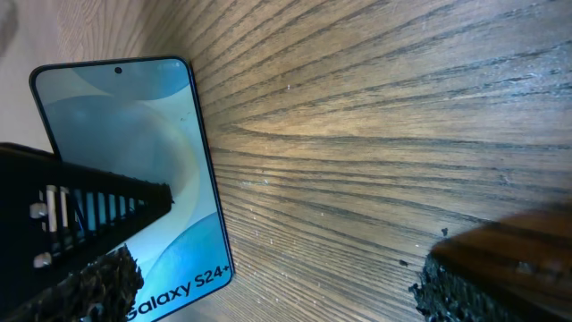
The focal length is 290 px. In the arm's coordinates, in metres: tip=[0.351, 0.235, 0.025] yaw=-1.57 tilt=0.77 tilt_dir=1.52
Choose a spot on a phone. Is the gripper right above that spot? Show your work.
Phone: pixel (120, 108)
Going straight down, the gripper lands at: (347, 219)
Offset right in the image ≈ -0.117 m
Offset up in the image ≈ 0.035 m
Image right, in the arm's axes = (cos(yaw), sin(yaw)) = (cos(-1.57), sin(-1.57)) = (0.001, -1.000)
Image up, in the arm's axes = (-sin(yaw), cos(yaw)) = (1.000, 0.001)
Move = offset right * image right + offset up * image up = -0.117 * (0.001, -1.000) + 0.035 * (1.000, 0.001) = (0.035, 0.117) m
Target = tip + move = (0.351, 0.235) + (0.035, 0.117) = (0.386, 0.352) m
Distance to move = sqrt(0.035^2 + 0.117^2) = 0.122 m
Lined up (within 0.02 m)? 0.122 >= 0.02, so no
